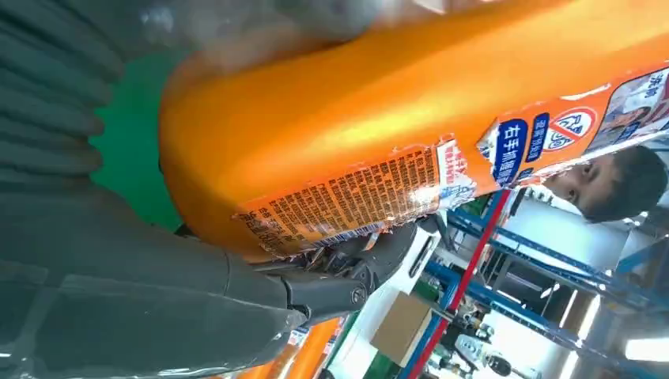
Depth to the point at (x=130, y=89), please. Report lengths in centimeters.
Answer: around 23.3 cm
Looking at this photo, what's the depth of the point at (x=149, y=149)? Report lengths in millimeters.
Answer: around 260 mm
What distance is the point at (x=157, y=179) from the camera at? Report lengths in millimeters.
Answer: around 276 mm
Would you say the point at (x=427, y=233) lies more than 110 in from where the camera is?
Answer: nope
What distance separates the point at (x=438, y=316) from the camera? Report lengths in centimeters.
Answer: around 242.1 cm
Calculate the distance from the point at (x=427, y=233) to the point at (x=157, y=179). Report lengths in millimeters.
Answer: around 1080 mm
